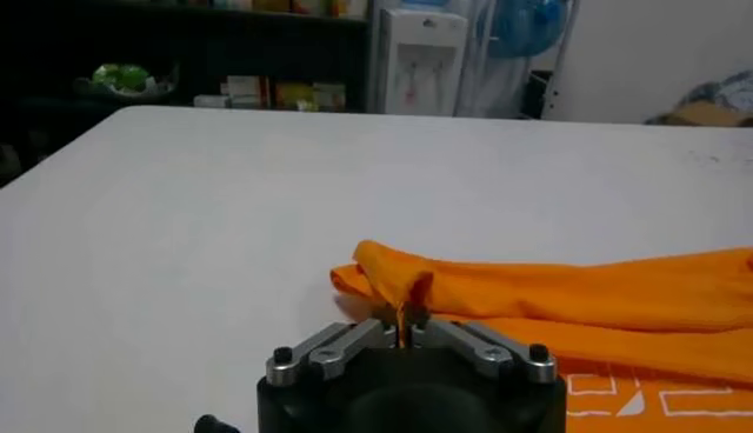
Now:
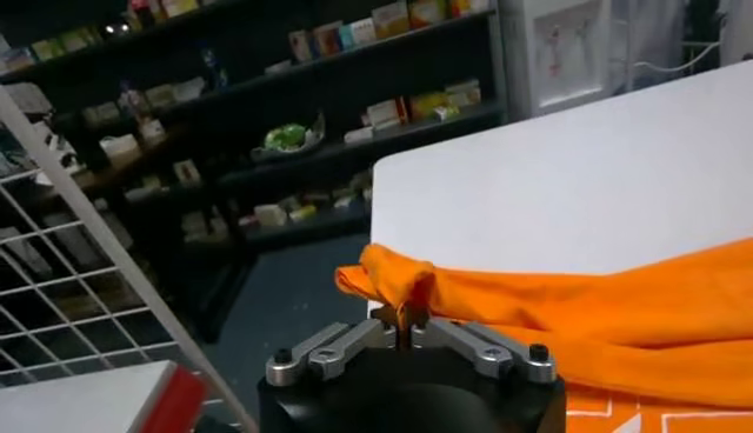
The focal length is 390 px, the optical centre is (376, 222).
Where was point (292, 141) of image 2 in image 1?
[131, 84]
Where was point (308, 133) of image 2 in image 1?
[150, 80]
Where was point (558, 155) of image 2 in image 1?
[287, 146]
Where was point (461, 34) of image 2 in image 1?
[340, 37]
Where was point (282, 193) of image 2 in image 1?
hidden
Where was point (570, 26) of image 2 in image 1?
[428, 62]
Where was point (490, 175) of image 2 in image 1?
[213, 147]
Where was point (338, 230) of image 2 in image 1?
hidden
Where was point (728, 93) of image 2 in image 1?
[454, 136]
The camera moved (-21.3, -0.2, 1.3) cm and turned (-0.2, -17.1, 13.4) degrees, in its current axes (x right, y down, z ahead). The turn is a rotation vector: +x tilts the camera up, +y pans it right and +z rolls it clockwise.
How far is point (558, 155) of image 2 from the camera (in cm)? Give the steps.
Match in image 1: (287, 146)
Lens distortion: small
Without the rotation = (287, 146) rotated by (0.2, 17.1, -13.4) degrees = (389, 155)
Parallax in x = 389 - 558 = -169 px
Pixels from centre = 389 - 376 = 13 px
Depth = (focal length * move right - pixels from centre * move ahead) / parallax = (390 * (-21.3) - 13 * 1.3) / (-169) = (-8307 - 16.9) / (-169) = -8323.9 / (-169) = 49.3 cm
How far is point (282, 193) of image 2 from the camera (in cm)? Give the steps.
Match in image 1: hidden, so can't triangulate
Depth ≈ 207.2 cm
